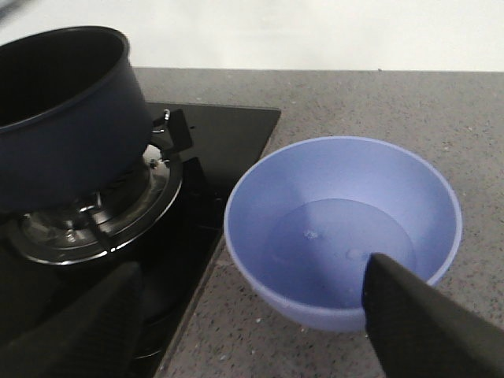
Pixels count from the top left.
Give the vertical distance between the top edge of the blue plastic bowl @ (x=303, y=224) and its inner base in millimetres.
approximately 63 millimetres

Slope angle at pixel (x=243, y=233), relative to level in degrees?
approximately 76 degrees

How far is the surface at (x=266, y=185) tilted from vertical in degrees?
approximately 14 degrees

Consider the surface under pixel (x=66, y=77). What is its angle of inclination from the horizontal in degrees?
approximately 67 degrees

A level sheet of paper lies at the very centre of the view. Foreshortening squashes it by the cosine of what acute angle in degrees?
approximately 46 degrees

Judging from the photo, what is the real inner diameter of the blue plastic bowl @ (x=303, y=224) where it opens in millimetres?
approximately 141 millimetres

